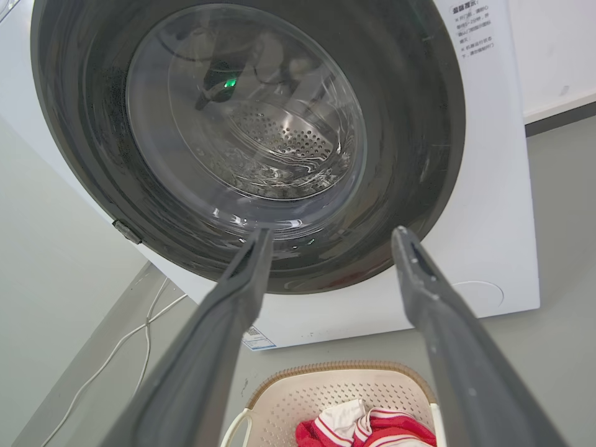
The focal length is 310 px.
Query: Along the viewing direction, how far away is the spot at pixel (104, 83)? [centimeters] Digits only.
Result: 35.7
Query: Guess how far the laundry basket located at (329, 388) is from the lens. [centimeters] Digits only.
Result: 50.6
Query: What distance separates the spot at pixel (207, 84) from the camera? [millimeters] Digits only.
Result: 384
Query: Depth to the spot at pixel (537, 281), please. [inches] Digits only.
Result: 17.3
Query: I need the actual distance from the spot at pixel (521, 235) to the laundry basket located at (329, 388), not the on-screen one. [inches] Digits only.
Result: 15.0
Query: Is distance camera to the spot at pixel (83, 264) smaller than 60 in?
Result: yep
